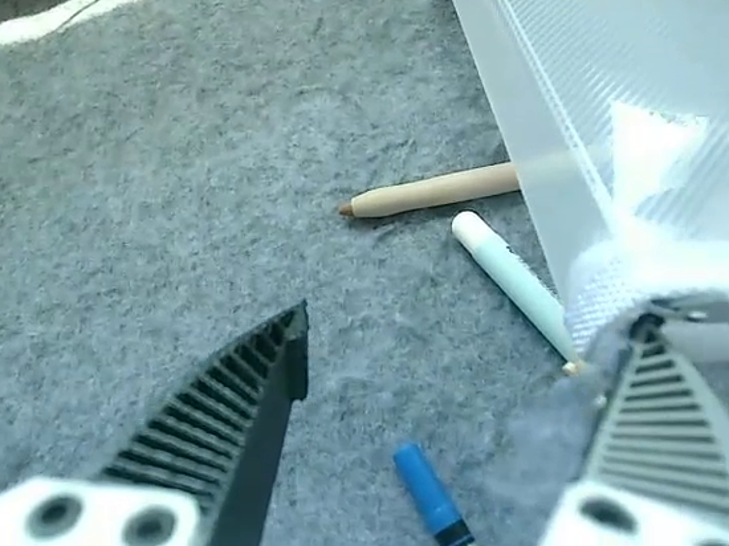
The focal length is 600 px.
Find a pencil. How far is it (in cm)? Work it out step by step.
Position in the image: (488, 180)
Endpoints: (338, 210), (515, 176)
Span in pixels = sqrt((515 - 338)^2 + (210 - 176)^2) = 180 px
Actual span: about 6.8 cm
Distance from the camera = focal length * actual span / span in pixels = 600 * 6.8 / 180 = 22.7 cm
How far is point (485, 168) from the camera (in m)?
0.23
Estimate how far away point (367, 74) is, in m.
0.27
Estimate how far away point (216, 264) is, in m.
0.24
